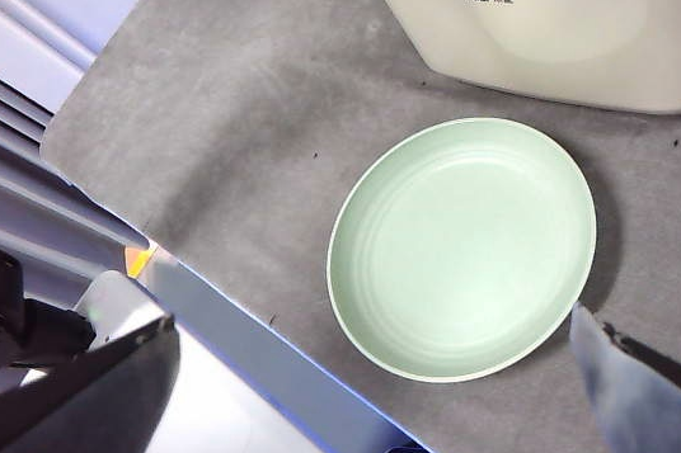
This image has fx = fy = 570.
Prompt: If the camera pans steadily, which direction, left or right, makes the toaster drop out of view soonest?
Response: Left

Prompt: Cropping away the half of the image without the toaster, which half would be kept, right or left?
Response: Right

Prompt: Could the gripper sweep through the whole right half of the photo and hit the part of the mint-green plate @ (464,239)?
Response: Yes

